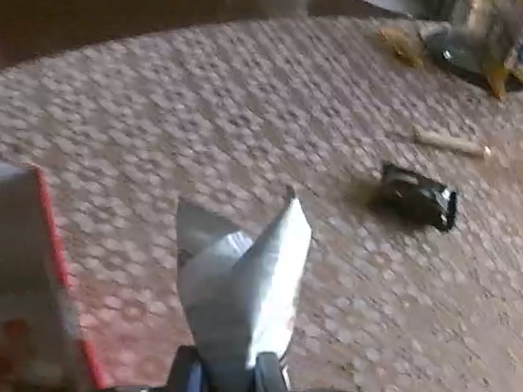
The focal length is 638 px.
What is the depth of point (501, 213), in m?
0.547
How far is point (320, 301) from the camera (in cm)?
44.6
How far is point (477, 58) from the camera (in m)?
0.720
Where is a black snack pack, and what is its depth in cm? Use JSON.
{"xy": [420, 197], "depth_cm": 51.0}
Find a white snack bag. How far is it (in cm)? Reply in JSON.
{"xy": [246, 291], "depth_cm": 14.2}
